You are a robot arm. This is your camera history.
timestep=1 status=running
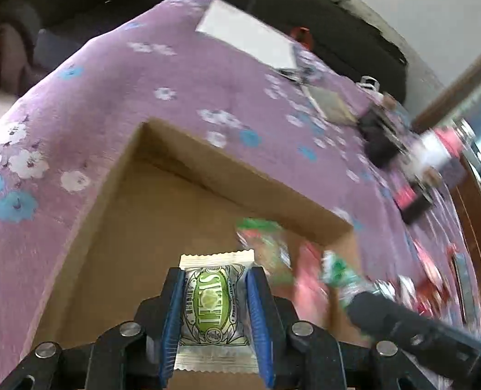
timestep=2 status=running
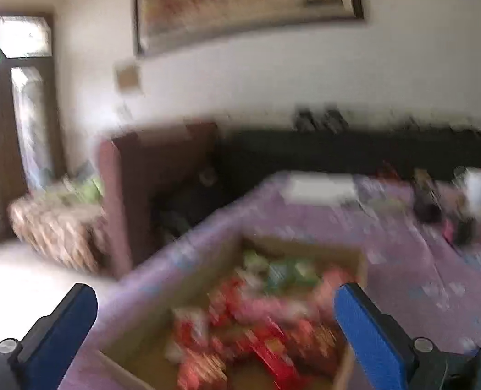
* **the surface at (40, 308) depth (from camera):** 51 in.
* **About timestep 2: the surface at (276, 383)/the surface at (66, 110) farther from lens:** The surface at (66, 110).
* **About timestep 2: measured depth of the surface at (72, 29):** 97 in.
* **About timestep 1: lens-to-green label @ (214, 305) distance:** 4 in.
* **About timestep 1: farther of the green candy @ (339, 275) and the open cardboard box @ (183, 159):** The open cardboard box.
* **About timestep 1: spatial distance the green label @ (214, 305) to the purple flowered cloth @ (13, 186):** 5 in.
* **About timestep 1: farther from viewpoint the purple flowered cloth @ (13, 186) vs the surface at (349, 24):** The surface at (349, 24).
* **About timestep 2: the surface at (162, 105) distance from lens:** 90 in.
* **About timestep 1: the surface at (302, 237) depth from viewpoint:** 10 in.
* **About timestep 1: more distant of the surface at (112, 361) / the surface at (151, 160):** The surface at (151, 160).
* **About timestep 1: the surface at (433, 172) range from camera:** 14 in.
